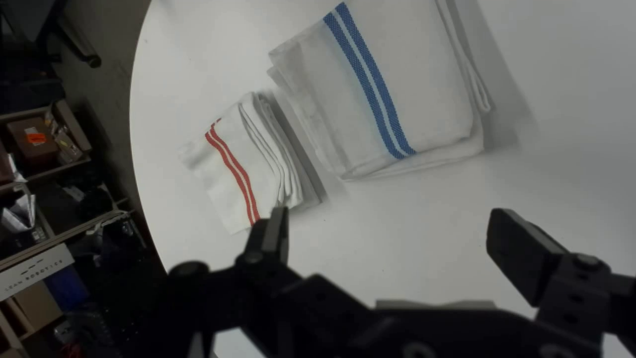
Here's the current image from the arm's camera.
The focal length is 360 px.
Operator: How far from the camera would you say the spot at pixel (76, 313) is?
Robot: 158.3 cm
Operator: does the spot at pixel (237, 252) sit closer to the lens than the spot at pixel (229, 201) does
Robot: No
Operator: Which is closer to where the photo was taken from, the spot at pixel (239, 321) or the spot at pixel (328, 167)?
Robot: The spot at pixel (239, 321)
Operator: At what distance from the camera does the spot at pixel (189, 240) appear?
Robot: 67.1 cm
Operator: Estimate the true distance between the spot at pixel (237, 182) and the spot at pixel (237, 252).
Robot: 16.4 cm
